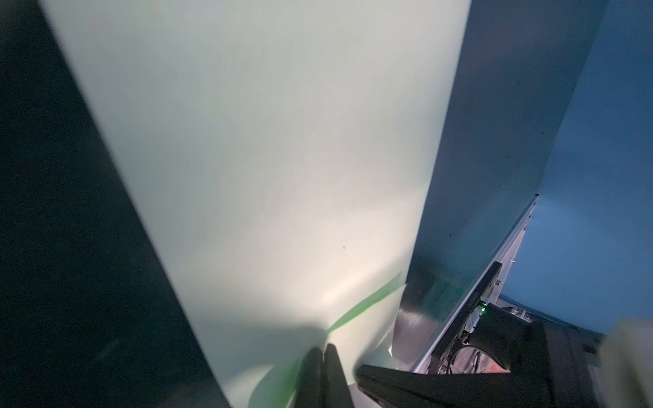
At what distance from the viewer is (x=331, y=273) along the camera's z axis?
83mm

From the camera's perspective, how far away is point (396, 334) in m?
0.161

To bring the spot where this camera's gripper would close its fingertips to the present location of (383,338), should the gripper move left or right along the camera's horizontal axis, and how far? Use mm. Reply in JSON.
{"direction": "right", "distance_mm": 39}

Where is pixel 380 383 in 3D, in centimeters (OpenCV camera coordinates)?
(3.2, 8.8, 12.9)

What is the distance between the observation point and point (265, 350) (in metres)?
0.074

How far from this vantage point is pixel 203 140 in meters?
0.042

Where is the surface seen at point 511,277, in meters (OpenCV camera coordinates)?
(0.448, 0.137, 0.544)

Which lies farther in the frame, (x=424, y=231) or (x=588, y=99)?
(x=588, y=99)

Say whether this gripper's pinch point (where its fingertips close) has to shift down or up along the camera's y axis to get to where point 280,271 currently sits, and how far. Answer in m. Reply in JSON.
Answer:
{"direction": "up", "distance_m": 0.036}

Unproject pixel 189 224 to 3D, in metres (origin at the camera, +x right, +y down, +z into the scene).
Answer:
(-0.027, 0.002, 0.046)

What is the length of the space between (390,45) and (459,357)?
356 millimetres

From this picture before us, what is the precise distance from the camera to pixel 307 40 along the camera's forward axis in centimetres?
4.4

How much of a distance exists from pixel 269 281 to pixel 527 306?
2.364 feet

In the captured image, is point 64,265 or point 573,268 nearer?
point 64,265

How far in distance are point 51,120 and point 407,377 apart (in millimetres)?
158

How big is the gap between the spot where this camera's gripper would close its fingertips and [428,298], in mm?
121

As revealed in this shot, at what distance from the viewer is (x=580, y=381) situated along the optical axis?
0.099 m

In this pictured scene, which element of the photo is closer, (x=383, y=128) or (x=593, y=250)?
(x=383, y=128)

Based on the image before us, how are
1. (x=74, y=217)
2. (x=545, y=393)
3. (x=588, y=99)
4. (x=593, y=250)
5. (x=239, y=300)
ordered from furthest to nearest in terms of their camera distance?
(x=593, y=250), (x=588, y=99), (x=545, y=393), (x=239, y=300), (x=74, y=217)

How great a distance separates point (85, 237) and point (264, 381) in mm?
69

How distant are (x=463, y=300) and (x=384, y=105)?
12.54 inches

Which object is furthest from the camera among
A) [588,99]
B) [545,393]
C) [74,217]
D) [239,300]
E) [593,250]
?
[593,250]

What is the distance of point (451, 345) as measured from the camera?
0.876 ft

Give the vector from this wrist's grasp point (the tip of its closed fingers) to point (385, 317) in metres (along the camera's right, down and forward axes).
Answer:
(0.038, 0.005, 0.041)

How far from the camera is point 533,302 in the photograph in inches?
20.91

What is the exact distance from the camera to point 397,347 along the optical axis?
6.76 inches

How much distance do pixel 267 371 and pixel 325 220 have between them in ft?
0.175
